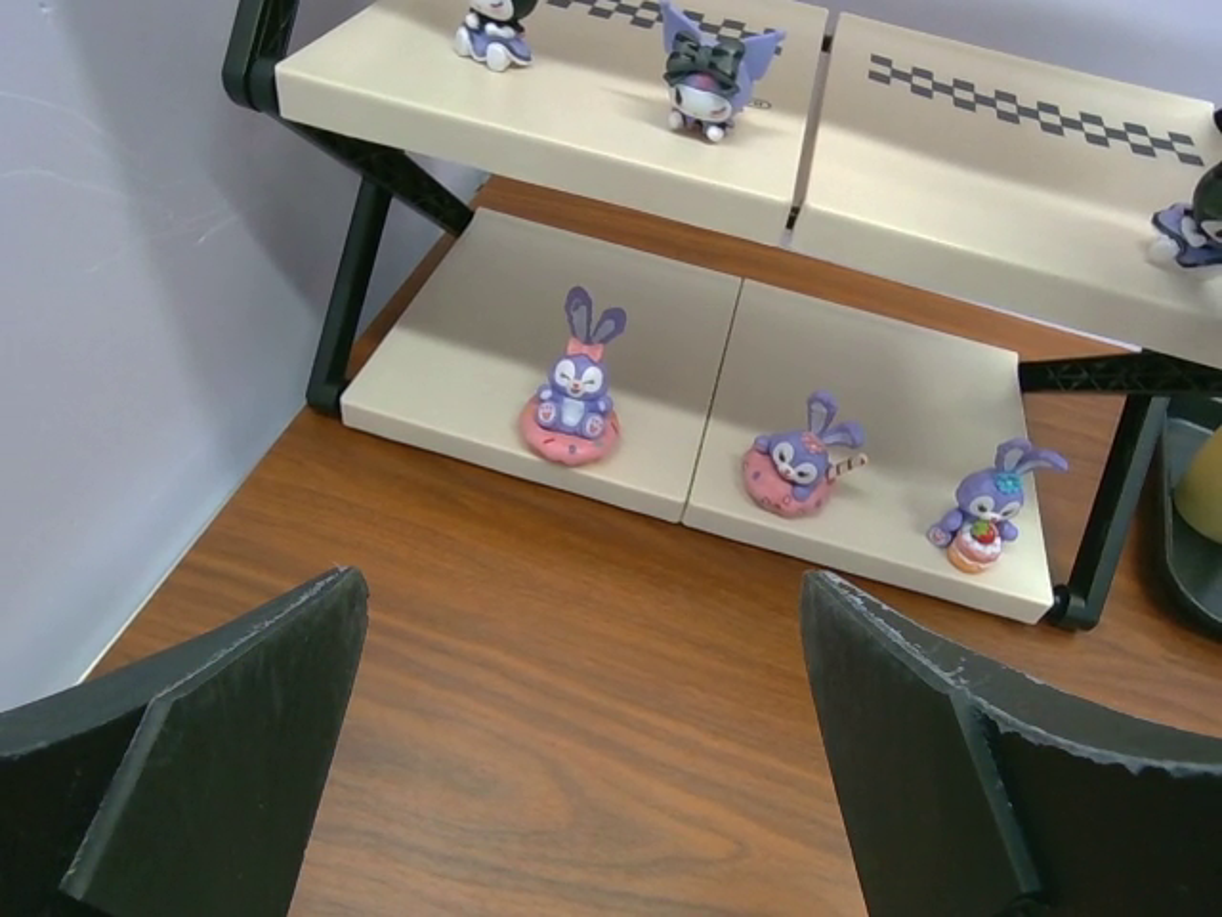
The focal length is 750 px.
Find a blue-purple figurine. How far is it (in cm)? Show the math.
Pixel: (489, 37)
Edges: (455, 36), (524, 36)
Span in pixels = 524 − 455 = 69 px
Real span ≈ 3.2 cm
Depth = focal length × real span ÷ span in pixels = 750 × 3.2 ÷ 69 = 34.8 cm
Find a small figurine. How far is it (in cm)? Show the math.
Pixel: (974, 533)
Edges: (951, 561), (1034, 447)
Span in pixels = √((1034 − 951)² + (561 − 447)²) = 141 px
Real span ≈ 8.3 cm
Depth = focal length × real span ÷ span in pixels = 750 × 8.3 ÷ 141 = 44.1 cm
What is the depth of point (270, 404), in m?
0.518
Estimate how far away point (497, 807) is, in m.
0.358
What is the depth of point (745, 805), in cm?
37.3
